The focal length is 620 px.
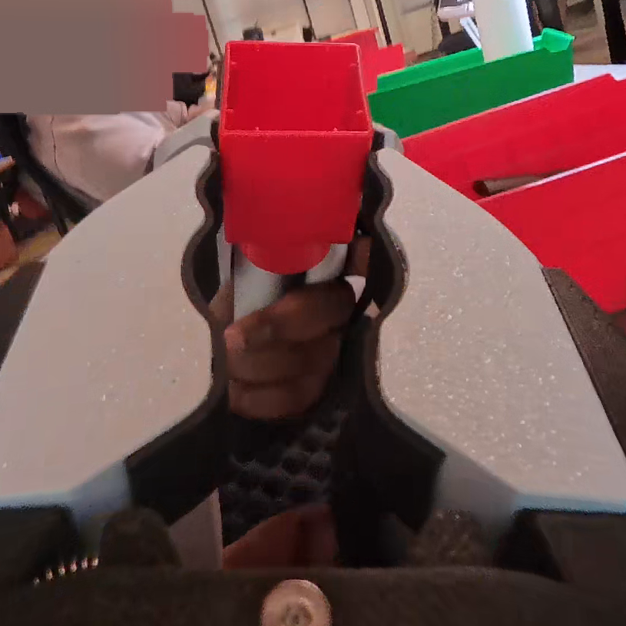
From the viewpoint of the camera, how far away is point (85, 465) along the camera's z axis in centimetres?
6.9

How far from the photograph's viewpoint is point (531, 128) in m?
0.533

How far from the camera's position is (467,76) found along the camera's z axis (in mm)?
799

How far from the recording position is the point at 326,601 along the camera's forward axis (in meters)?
0.057

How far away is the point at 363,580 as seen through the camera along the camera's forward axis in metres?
0.059

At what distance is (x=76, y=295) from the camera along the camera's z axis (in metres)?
0.088

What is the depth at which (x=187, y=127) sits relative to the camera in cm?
17.6
